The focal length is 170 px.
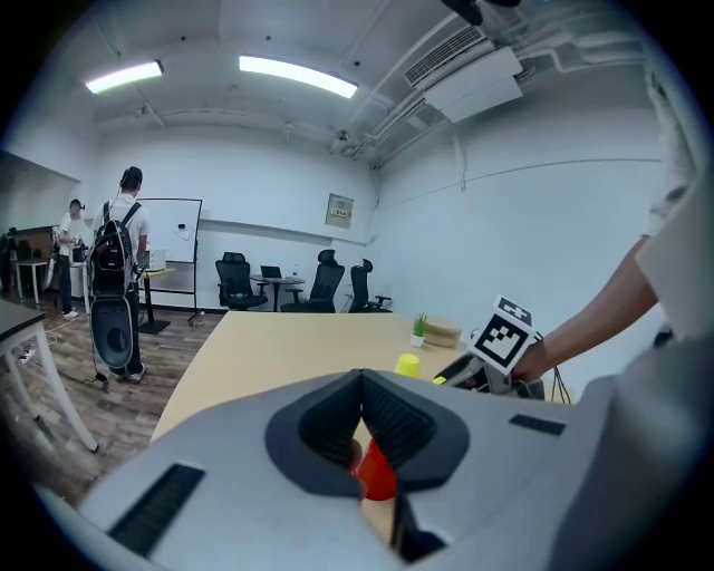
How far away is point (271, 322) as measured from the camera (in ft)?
2.107

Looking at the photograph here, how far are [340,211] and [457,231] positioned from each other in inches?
75.76

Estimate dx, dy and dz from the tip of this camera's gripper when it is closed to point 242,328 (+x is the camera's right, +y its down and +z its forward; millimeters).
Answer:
(-427, 102, 428)

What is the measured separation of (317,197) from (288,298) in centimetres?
171.6

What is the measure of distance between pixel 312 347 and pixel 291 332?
12.9 cm

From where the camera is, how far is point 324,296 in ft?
6.605

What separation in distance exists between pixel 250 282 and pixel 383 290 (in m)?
2.056

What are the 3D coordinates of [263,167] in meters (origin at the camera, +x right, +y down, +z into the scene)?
(-1.430, -1.830, 2.071)

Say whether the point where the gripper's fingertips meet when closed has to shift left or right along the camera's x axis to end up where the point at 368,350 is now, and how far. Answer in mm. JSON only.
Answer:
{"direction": "right", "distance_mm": 32}

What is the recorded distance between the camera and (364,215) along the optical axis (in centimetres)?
293.3

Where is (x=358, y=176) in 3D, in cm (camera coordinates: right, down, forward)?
(3.4, -200.1, 273.7)

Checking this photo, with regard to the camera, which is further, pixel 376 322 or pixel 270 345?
pixel 376 322

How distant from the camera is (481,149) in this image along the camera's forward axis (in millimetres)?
1217

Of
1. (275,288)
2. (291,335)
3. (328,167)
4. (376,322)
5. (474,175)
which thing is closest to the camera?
(291,335)

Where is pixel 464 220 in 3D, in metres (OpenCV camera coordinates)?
(1.101, -0.677, 1.477)

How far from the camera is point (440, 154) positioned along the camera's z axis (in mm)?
1680

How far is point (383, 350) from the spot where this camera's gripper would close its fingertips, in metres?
0.482

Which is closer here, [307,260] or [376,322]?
[376,322]

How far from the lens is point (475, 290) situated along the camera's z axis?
1375mm

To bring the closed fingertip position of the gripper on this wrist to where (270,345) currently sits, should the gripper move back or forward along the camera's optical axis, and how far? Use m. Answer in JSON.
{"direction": "forward", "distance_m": 0.361}

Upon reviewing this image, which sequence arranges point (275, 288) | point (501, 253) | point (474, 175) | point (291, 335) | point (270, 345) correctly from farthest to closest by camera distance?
point (275, 288) → point (474, 175) → point (501, 253) → point (291, 335) → point (270, 345)

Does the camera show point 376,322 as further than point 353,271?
No

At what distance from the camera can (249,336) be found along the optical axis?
1.626 ft

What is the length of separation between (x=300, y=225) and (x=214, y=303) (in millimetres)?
1866

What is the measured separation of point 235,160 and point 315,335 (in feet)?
9.749

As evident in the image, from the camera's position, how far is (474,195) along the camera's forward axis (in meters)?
1.360

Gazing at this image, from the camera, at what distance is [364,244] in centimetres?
307.6
